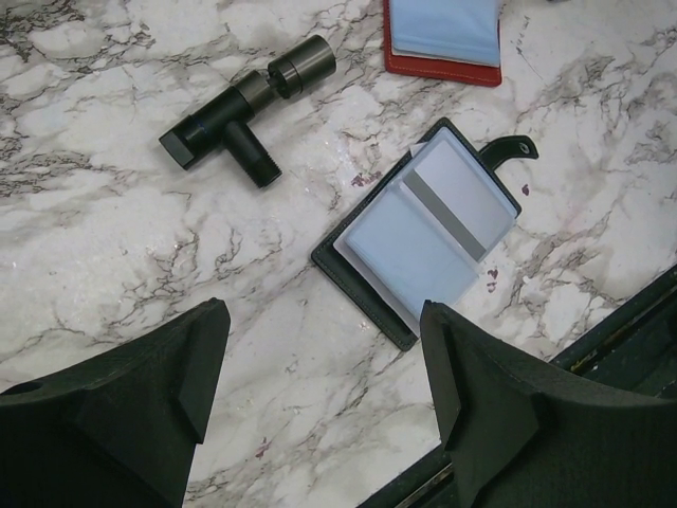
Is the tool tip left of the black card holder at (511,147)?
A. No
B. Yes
B

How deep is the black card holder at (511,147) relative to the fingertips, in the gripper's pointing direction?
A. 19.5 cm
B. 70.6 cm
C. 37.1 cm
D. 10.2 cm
A

